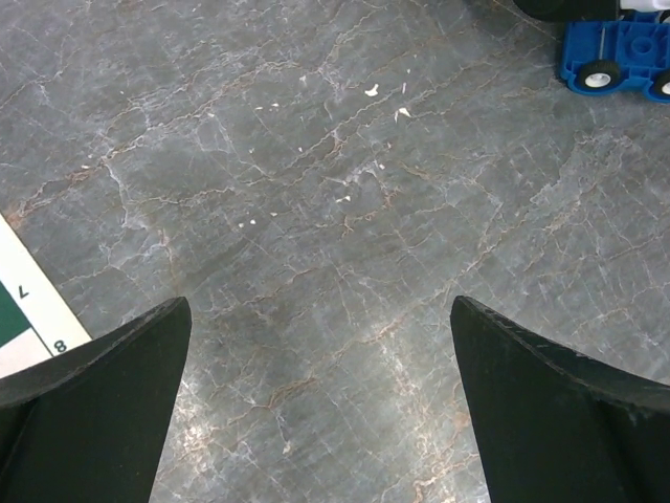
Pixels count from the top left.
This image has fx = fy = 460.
The blue toy car located at [650, 52] is positioned to the gripper's right.
From the look of it, the blue toy car located at [650, 52] is 30.7 cm from the camera.
